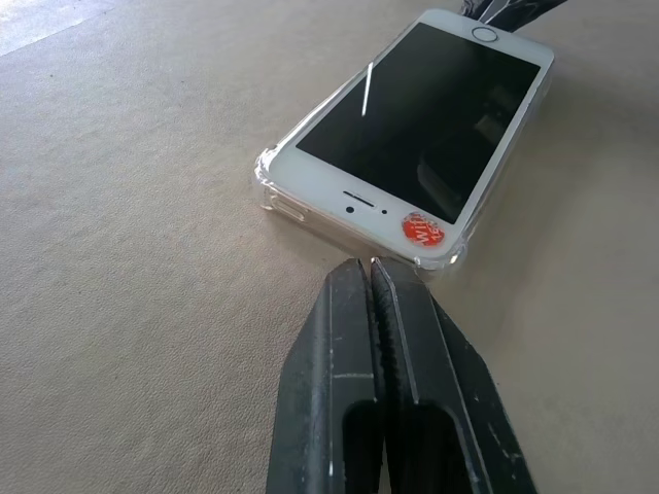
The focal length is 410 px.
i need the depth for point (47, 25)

I'd estimate 16.0cm.

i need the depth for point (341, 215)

I'd estimate 10.6cm.

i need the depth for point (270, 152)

I'd estimate 11.5cm.

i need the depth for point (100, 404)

I'd estimate 7.9cm.

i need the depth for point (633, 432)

I'd estimate 8.7cm.

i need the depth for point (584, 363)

I'd estimate 9.7cm.

